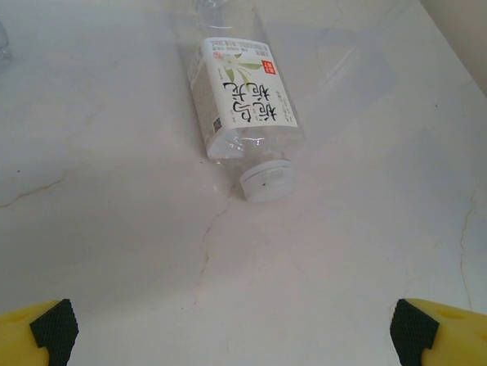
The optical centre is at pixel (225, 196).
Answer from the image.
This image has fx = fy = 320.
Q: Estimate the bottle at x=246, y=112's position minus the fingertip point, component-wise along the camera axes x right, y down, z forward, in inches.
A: 0.5, -3.7, 5.2
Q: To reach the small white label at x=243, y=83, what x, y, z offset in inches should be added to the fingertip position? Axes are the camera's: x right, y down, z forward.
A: 0.4, -4.6, 5.5
